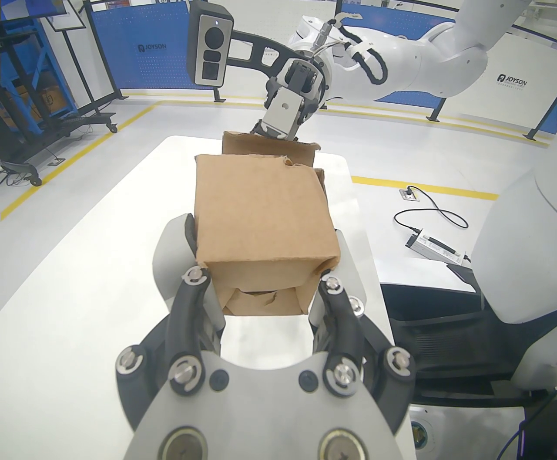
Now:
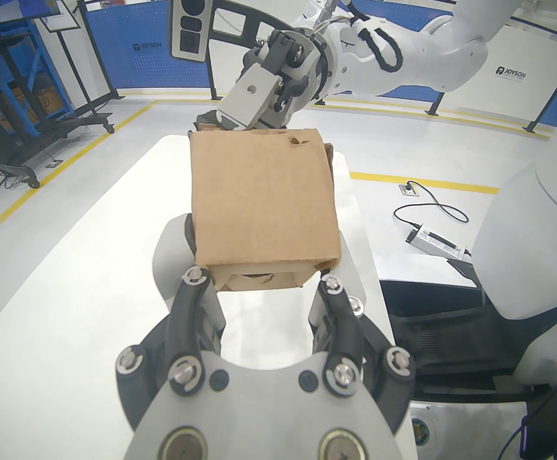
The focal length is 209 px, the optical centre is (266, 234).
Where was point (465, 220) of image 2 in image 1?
[465, 226]
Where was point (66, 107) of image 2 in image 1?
[70, 106]
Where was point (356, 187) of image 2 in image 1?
[357, 191]
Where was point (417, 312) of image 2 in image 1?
[417, 316]
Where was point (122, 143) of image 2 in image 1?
[125, 143]
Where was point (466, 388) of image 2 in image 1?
[464, 393]
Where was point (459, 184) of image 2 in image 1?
[459, 190]
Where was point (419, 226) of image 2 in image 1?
[419, 231]
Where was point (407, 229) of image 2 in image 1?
[407, 233]
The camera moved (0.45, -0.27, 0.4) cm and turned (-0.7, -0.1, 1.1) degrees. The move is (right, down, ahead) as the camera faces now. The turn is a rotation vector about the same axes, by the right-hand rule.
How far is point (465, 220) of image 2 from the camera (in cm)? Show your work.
Same point in image 1: (465, 226)
Lens distortion: too large to triangulate
Depth ≈ 130.5 cm
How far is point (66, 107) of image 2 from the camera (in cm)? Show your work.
Same point in image 1: (70, 106)
Lens distortion: too large to triangulate
Depth ≈ 221.3 cm
